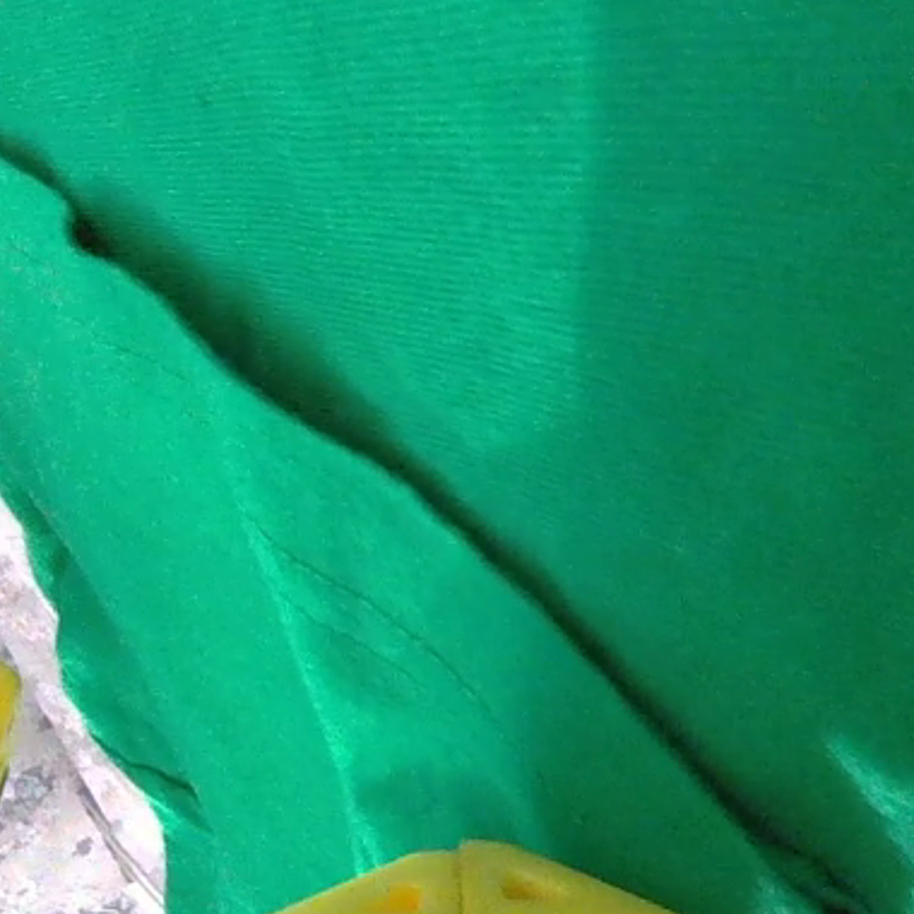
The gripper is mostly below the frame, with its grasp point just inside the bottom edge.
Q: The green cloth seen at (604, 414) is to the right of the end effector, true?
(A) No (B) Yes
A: B
